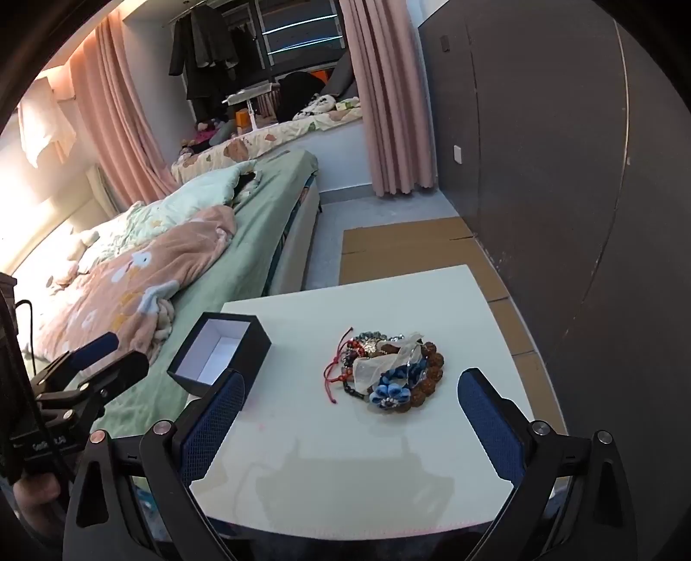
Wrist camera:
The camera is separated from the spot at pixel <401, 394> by 23.9 centimeters.
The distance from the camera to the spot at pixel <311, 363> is 34.1 centimeters.
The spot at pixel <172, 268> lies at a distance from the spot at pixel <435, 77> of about 157.7 centimeters.
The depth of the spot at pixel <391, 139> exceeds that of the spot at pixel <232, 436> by 112.0 centimeters.
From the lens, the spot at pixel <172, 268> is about 53.3 centimeters away.
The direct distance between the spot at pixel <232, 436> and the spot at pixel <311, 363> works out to 14.3 centimeters.
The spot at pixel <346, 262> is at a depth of 126.4 centimeters.
